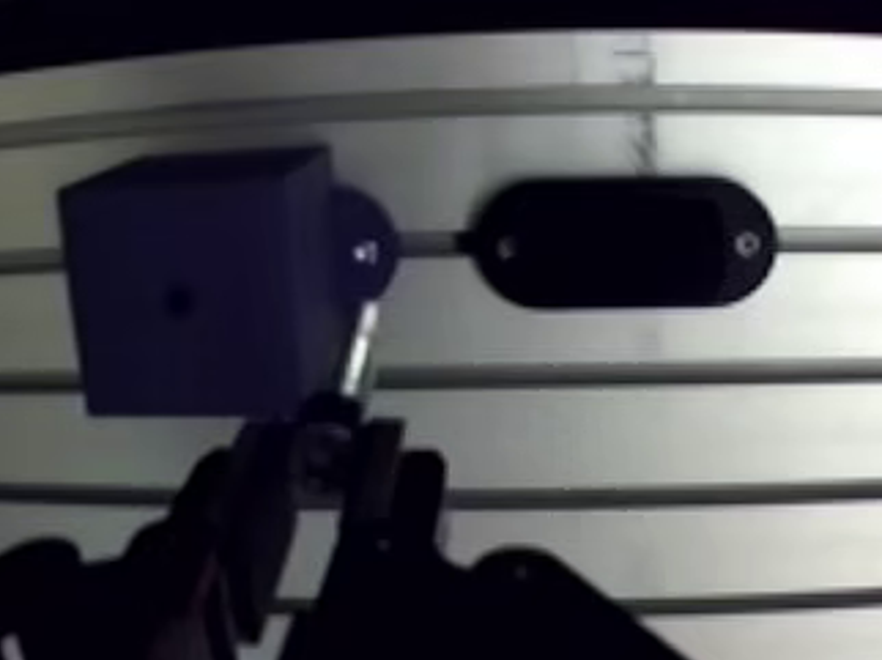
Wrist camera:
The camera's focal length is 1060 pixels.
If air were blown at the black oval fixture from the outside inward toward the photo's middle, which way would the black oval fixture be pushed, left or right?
Left.
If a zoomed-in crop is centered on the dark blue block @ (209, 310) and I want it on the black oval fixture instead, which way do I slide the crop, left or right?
Right.
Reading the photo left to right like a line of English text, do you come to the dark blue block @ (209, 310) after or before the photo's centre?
Before.
